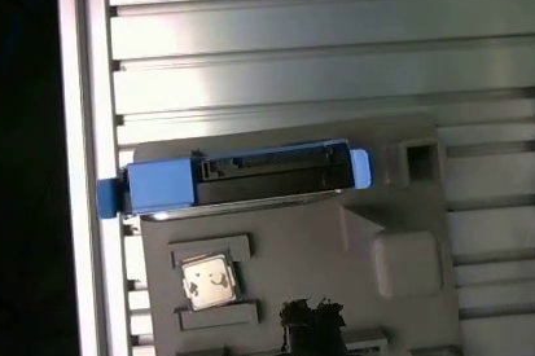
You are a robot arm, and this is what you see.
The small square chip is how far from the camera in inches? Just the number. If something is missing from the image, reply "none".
13.6
